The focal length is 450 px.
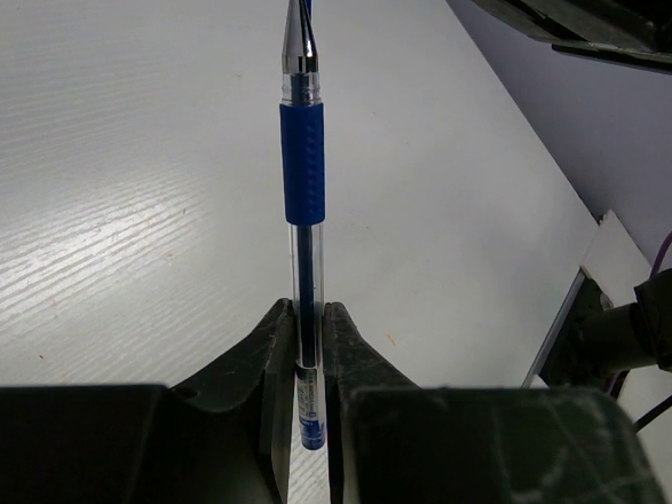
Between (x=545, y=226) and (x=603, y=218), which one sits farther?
(x=603, y=218)

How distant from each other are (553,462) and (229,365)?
0.071m

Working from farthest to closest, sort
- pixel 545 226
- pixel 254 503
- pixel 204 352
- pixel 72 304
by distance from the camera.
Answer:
pixel 545 226 > pixel 204 352 > pixel 72 304 > pixel 254 503

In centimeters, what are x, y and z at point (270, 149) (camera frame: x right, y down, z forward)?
(-4.8, -7.6, 33.2)

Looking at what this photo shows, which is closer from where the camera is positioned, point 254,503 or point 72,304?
point 254,503

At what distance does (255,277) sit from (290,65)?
198 mm

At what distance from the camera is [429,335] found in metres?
0.356

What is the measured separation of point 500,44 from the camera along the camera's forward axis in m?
0.674

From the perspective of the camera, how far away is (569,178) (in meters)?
0.698

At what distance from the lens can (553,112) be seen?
0.673 meters

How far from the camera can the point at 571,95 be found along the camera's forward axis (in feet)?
2.130

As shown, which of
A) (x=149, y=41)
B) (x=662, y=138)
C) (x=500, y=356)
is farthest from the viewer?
(x=662, y=138)

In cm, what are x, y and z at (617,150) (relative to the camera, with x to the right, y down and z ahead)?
(40.3, -14.5, 64.5)

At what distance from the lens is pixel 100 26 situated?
11.29 inches

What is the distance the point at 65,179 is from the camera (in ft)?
0.778

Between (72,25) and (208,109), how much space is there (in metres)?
0.093

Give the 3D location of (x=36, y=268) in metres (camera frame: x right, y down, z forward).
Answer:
(-0.145, 0.008, 0.213)

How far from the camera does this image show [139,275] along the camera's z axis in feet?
0.789

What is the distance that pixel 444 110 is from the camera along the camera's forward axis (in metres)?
0.512

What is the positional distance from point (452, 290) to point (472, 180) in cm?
15.2

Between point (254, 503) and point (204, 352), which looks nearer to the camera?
point (254, 503)

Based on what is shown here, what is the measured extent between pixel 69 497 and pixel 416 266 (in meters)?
0.359

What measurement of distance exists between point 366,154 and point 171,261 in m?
0.209
